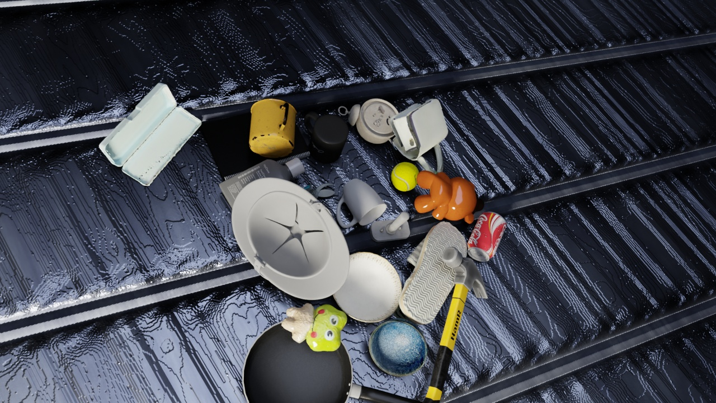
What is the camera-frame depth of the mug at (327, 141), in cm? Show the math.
Edge pixels: (326, 114), (326, 163)
Physical size parallel to the image plane ≈ 11.3 cm
Apparent size = 163 − 114 = 49 px
Focal length ≈ 510 px
Distance = focal length × physical size / apparent size = 510 × 11.3 / 49 = 117.6 cm
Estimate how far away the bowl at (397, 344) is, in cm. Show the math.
Edge pixels: (368, 347), (427, 347)
Physical size parallel to the image plane ≈ 11.6 cm
Apparent size = 427 − 368 = 59 px
Distance = focal length × physical size / apparent size = 510 × 11.6 / 59 = 100.3 cm
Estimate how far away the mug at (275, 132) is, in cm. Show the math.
Edge pixels: (272, 98), (272, 158)
Physical size parallel to the image plane ≈ 12.9 cm
Apparent size = 158 − 98 = 60 px
Distance = focal length × physical size / apparent size = 510 × 12.9 / 60 = 109.7 cm
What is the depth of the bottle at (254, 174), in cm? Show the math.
Edge pixels: (223, 195), (299, 160)
Physical size parallel to the image plane ≈ 17.8 cm
Apparent size = √((299 − 223)² + (195 − 160)²) = 84 px
Distance = focal length × physical size / apparent size = 510 × 17.8 / 84 = 108.1 cm
